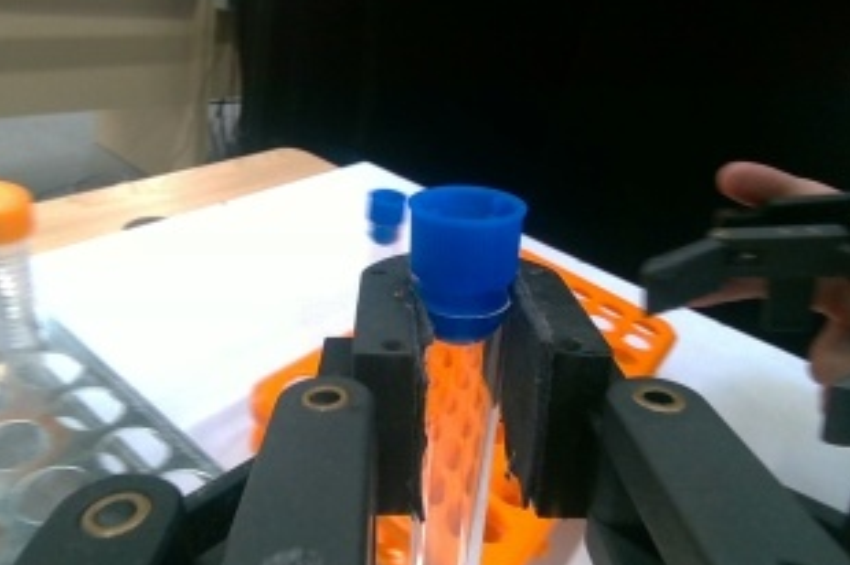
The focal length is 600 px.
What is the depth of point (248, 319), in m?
0.365
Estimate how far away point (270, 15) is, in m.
1.337
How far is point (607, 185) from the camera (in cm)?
110.0
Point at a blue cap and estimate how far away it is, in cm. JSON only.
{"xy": [470, 292], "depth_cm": 9.2}
